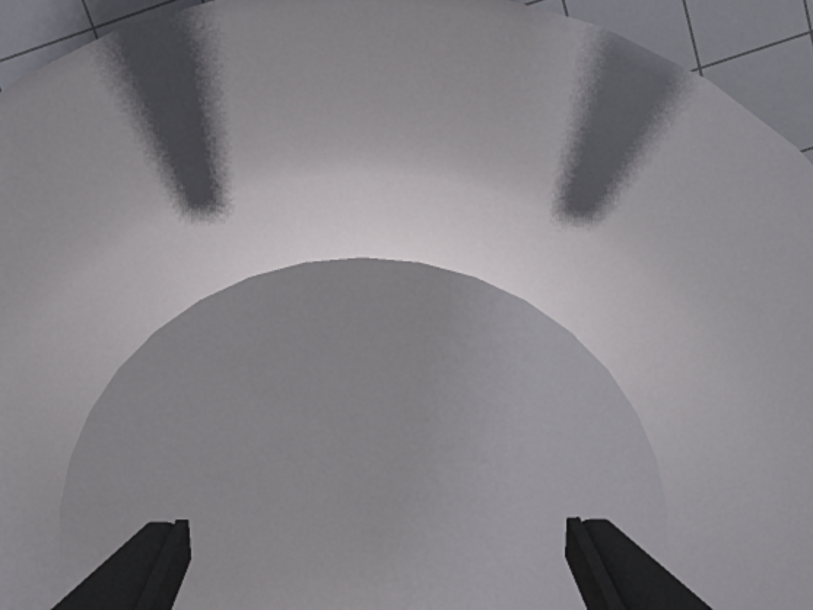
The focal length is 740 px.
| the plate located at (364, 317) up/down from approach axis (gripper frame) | 2.4 cm up |
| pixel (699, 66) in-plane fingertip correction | 6.0 cm right, 7.1 cm up |
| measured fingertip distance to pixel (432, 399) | 3.8 cm |
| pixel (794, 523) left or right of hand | Right |
